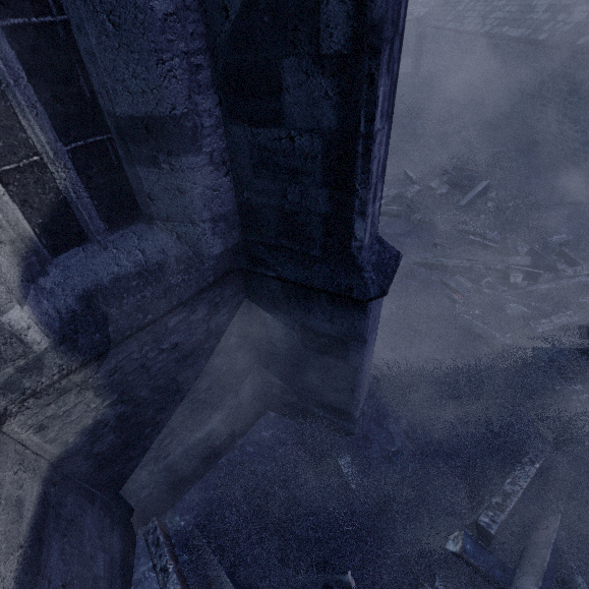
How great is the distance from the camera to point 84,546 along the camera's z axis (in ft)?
8.81

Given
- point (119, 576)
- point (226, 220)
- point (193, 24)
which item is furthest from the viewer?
point (119, 576)

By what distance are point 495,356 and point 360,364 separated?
2.92 m

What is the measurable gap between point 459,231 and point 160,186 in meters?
6.52

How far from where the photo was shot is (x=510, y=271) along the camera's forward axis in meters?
5.78

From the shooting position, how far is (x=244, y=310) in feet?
11.3

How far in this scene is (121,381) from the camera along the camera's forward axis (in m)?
2.61

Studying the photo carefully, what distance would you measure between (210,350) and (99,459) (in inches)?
51.9

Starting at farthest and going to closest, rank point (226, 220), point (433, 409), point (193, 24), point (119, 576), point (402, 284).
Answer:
point (402, 284), point (433, 409), point (119, 576), point (226, 220), point (193, 24)

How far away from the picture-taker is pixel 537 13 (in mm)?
11594

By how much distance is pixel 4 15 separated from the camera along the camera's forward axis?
1664 millimetres

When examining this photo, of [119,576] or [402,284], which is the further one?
[402,284]

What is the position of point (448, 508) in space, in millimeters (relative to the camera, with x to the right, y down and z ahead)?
(1457, 2030, 3200)

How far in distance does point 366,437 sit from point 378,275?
8.04 ft

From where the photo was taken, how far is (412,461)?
3.93 meters

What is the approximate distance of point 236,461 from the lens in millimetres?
3803

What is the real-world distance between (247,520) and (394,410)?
2234 millimetres

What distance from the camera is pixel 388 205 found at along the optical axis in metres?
8.42

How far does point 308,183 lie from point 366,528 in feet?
10.5

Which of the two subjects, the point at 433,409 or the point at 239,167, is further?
the point at 433,409

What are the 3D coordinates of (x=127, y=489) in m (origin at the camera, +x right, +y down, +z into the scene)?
(-1.75, 2.03, 3.39)

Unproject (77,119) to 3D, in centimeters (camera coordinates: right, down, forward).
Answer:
(-144, -116, 209)

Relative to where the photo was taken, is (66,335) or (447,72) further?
(447,72)
